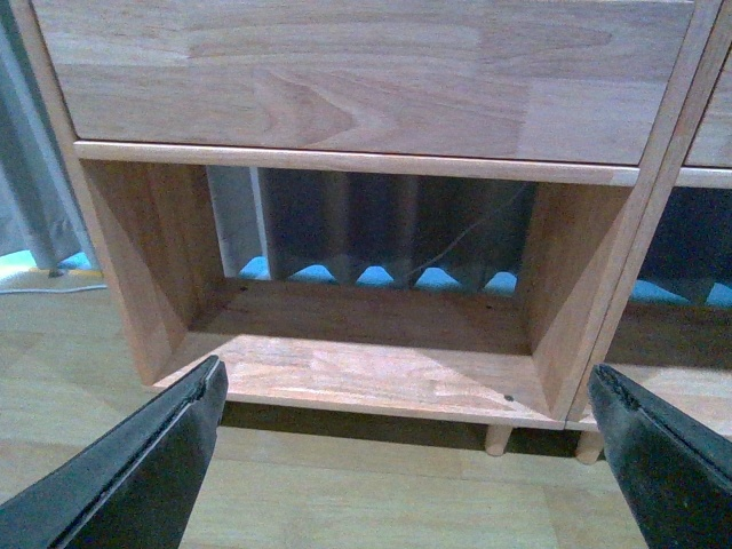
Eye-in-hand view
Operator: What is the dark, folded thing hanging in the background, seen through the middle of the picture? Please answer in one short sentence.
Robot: It is a dark curtain.
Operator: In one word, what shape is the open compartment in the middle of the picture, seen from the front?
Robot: Rectangular
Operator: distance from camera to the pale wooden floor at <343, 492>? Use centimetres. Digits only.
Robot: 67.3
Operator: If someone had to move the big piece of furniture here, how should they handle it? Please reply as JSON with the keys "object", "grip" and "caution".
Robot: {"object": "wooden shelf unit", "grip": "have two people hold it by the sturdy side panels", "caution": "lift it rather than drag it, so the short legs and the floor are not damaged"}
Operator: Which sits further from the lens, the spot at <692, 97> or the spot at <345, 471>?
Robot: spot at <345, 471>
